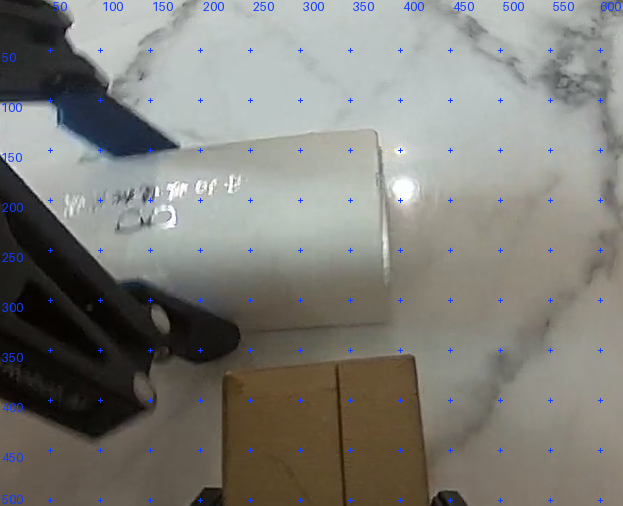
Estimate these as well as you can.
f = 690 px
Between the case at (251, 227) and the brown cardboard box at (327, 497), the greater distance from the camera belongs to the case.
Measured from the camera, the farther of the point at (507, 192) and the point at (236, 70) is the point at (236, 70).
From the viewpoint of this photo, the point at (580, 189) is 24 centimetres away.
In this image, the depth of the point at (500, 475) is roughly 18 centimetres.
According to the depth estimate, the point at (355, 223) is 21 centimetres from the camera.
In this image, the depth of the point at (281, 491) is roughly 12 centimetres.
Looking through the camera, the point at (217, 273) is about 21 centimetres away.
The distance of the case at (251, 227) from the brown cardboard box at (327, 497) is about 11 centimetres.
